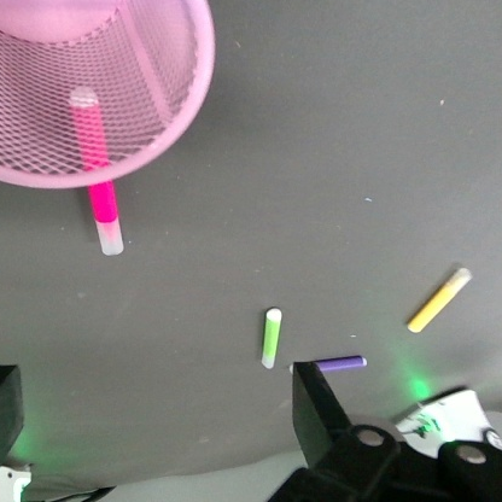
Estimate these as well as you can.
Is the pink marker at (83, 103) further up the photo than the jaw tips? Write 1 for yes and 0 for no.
1
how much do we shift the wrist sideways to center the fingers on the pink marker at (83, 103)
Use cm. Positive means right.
-3.1
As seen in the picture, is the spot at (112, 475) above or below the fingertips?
below
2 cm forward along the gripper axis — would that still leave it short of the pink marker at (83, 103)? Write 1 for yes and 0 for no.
1
